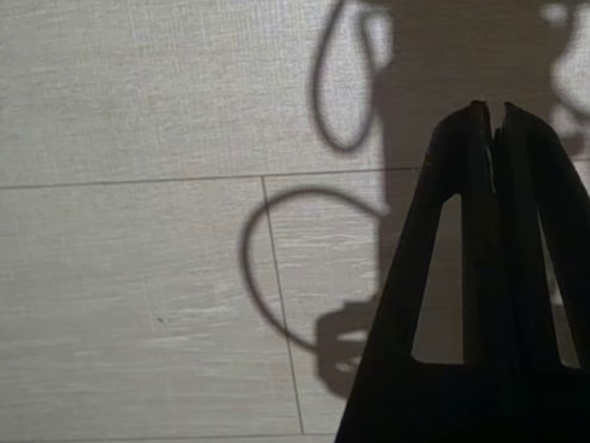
Query: Say the depth of the point at (x=316, y=50).
Result: Along the camera's viewing axis, the point at (x=316, y=50) is 0.433 meters out.
Query: Say the depth of the point at (x=225, y=233).
Result: Along the camera's viewing axis, the point at (x=225, y=233) is 0.495 meters out.
Query: Say the depth of the point at (x=420, y=82).
Result: Along the camera's viewing axis, the point at (x=420, y=82) is 0.431 meters out.
